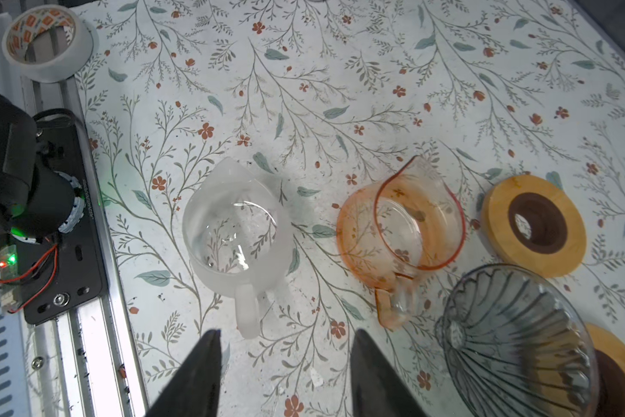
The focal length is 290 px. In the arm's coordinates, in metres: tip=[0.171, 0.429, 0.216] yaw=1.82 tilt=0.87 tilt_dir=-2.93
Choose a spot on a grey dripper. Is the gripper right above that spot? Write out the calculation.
Grey dripper: pixel (515, 353)
Where the gripper would land: (277, 324)
Error right in the picture ≈ 0.214 m
Error up in the picture ≈ -0.024 m
Picture right, in the arm's axes = (cos(yaw), sin(yaw)) = (cos(1.82), sin(1.82)) = (-0.247, 0.969)
Picture up, in the arm's axes = (-sin(yaw), cos(yaw)) = (-0.969, -0.247)
Move = error right × picture right + error up × picture up = 0.214 × (-0.247, 0.969) + (-0.024) × (-0.969, -0.247) = (-0.030, 0.213) m
Target = tip + move = (0.171, 0.429) + (-0.030, 0.213) = (0.141, 0.642) m
Distance to move = √((-0.030)² + 0.213²) = 0.215 m
Lined up (within 0.02 m)? 0.215 ≥ 0.02, so no
